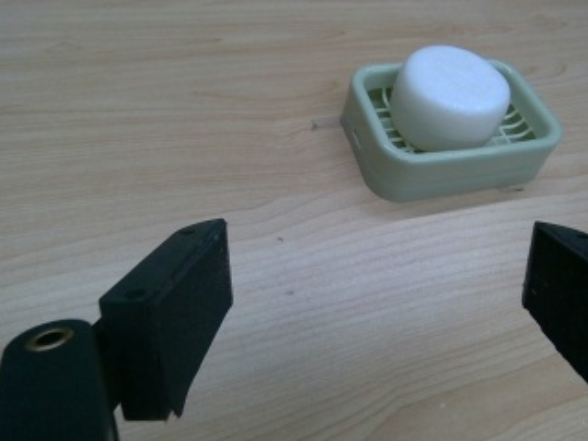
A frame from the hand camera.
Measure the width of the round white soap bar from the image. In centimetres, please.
6.5 centimetres
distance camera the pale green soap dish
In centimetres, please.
21.8 centimetres
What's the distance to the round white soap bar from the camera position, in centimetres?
21.1 centimetres
